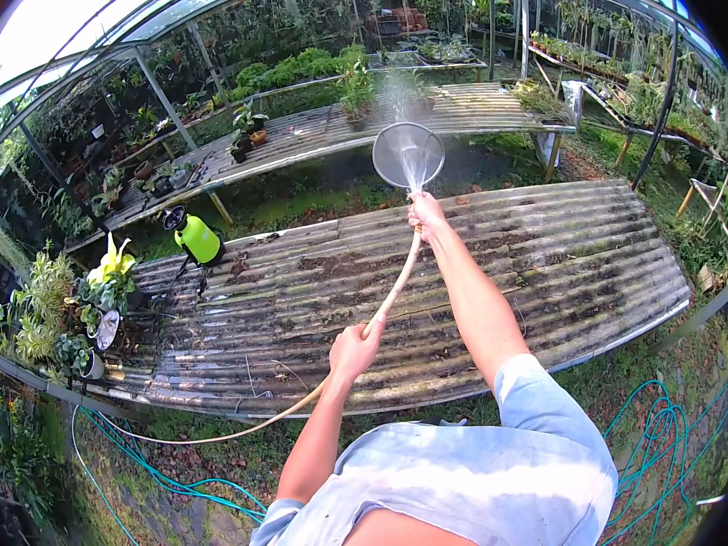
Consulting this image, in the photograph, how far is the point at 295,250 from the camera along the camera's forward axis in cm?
136.1

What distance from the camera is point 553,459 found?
0.546ft

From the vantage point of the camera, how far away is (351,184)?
224.3 cm

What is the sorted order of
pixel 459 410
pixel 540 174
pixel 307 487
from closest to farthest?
pixel 307 487
pixel 459 410
pixel 540 174

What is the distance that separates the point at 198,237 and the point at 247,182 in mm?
1534

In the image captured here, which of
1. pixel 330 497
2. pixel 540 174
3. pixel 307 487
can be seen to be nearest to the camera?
pixel 330 497

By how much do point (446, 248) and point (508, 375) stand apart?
0.270m

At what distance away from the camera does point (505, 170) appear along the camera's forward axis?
83.15 inches

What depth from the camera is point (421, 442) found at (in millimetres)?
368

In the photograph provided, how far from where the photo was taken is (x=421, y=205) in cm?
55.8

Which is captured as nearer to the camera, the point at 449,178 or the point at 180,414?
the point at 180,414

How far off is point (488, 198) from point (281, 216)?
63.04 inches

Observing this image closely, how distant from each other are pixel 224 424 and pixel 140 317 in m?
0.818

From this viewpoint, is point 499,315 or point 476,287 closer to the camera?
point 499,315

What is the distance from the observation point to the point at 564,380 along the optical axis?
1223mm

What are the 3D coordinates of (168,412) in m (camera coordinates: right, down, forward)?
(-1.291, 0.927, 1.346)

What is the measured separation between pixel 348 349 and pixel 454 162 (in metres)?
2.092

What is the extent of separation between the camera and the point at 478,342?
0.395 m

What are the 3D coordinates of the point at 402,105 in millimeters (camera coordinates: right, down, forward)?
(275, -1148, 1659)

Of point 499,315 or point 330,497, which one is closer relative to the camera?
point 330,497

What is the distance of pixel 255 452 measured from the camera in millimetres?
1253

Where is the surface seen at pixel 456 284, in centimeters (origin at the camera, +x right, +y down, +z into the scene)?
(15.9, 1.9, 46.3)

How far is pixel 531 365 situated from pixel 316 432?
338 mm
